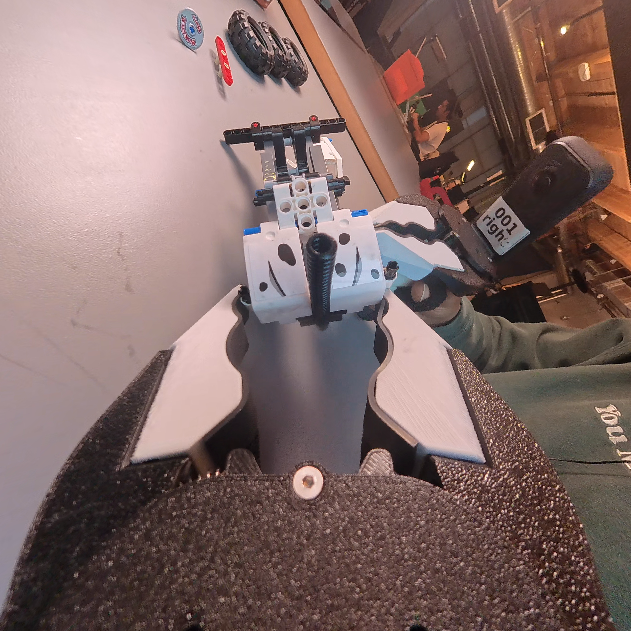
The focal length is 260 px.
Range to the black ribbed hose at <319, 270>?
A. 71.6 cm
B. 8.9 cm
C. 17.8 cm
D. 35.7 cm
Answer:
B
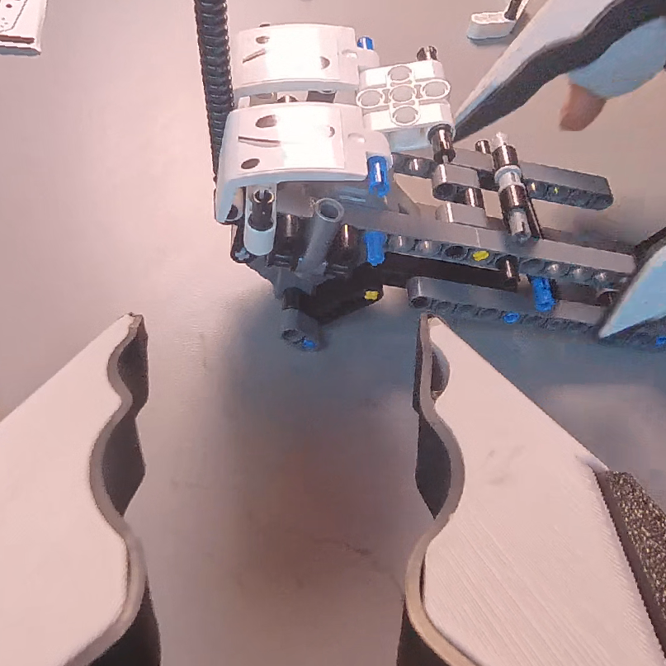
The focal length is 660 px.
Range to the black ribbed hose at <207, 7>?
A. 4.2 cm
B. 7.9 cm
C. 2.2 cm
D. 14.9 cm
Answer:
D
